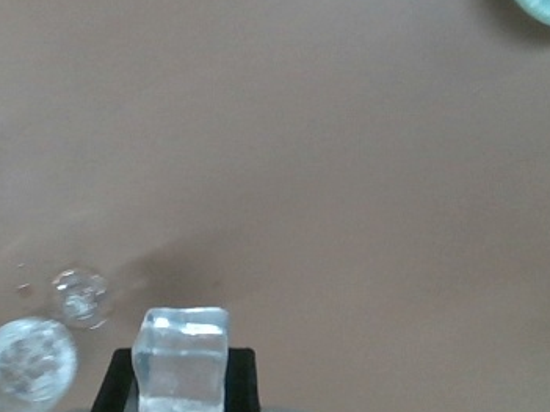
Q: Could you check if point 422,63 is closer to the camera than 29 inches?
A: yes
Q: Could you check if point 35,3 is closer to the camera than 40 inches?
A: yes
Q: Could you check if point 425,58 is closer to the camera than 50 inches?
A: yes
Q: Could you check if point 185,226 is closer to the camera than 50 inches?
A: yes
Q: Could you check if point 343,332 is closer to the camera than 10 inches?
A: no
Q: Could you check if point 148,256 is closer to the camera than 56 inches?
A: yes
